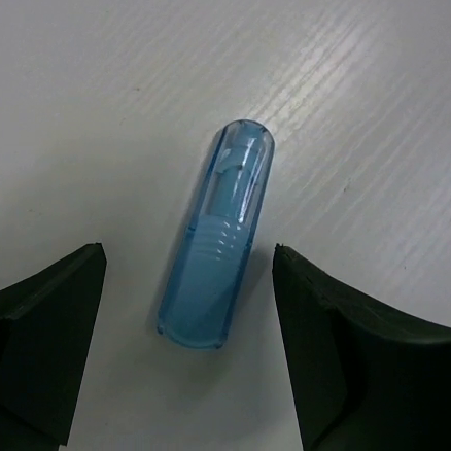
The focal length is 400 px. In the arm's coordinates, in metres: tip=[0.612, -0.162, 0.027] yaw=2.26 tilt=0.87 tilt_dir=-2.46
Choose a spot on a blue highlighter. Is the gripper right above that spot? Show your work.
Blue highlighter: at (215, 240)
Spot straight below the gripper: (185, 254)
Error right in the picture ≈ 0.011 m
Error up in the picture ≈ 0.006 m
Picture right, in the arm's axes = (cos(yaw), sin(yaw)) = (cos(2.26), sin(2.26)) = (-0.636, 0.772)
Picture up, in the arm's axes = (-sin(yaw), cos(yaw)) = (-0.772, -0.636)
Move = error right × picture right + error up × picture up = 0.011 × (-0.636, 0.772) + 0.006 × (-0.772, -0.636) = (-0.012, 0.005) m
New position = tip + move = (0.612, -0.162) + (-0.012, 0.005) = (0.600, -0.157) m
Length of the move = √((-0.012)² + 0.005²) = 0.013 m
Lined up (within 0.02 m)? 0.013 < 0.02, so yes
